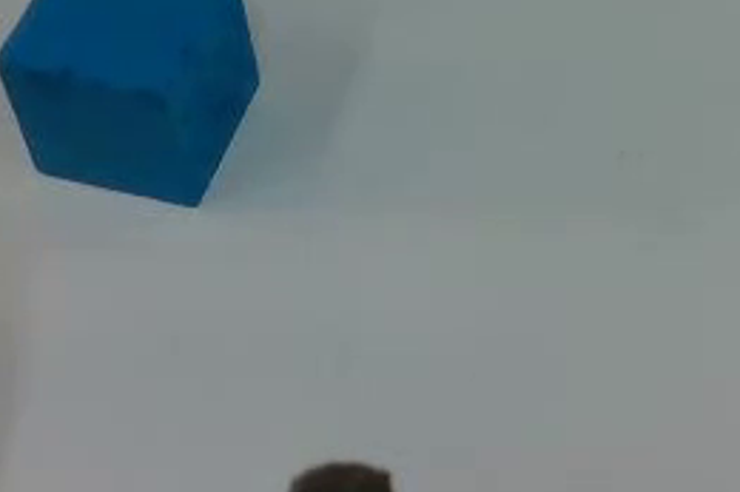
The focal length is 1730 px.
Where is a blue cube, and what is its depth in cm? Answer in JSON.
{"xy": [129, 69], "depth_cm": 45.0}
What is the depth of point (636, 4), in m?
0.523
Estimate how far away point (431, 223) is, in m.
0.473
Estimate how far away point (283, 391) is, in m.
0.441
